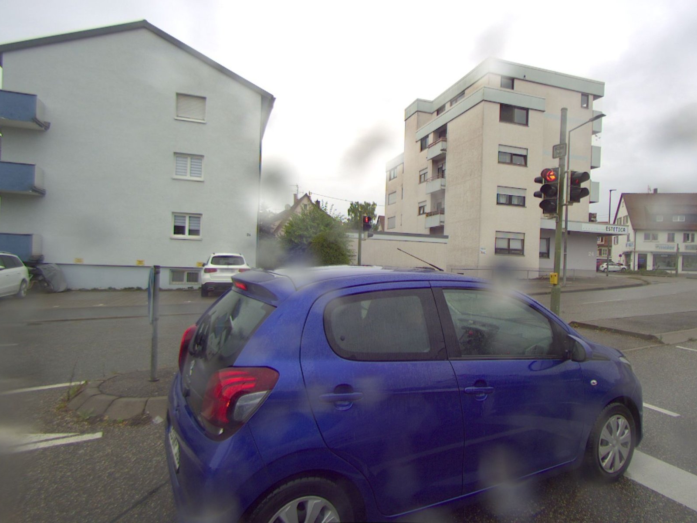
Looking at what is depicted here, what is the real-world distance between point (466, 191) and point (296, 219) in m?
16.5

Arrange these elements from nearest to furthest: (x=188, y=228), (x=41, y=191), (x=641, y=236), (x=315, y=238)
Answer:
(x=315, y=238), (x=41, y=191), (x=188, y=228), (x=641, y=236)

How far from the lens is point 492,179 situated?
29.1m

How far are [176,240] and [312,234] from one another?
22.4 feet

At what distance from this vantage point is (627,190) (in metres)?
69.9

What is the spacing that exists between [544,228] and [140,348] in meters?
28.3

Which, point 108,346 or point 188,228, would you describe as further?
point 188,228

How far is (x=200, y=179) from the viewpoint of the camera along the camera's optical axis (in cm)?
2038

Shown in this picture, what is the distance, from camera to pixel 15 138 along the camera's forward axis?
1840cm

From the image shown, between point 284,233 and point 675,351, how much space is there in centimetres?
1445

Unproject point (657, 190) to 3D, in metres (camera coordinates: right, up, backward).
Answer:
(51.52, 11.34, -68.66)

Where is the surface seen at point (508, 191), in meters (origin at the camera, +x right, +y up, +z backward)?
(11.26, 4.75, -29.45)

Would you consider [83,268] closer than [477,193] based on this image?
Yes

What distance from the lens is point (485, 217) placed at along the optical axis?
29.0m

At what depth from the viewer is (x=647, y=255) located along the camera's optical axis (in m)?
64.8

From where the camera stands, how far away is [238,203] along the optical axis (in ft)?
68.4

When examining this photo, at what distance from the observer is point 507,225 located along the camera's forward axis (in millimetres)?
29456

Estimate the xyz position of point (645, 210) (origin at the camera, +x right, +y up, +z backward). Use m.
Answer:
(47.62, 7.86, -66.08)

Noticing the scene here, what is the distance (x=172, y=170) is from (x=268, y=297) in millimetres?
20130

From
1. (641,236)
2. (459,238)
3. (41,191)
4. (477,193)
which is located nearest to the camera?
(41,191)

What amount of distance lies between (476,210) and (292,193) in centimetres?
4450

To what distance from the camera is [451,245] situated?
32090mm

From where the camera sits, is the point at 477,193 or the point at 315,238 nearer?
the point at 315,238
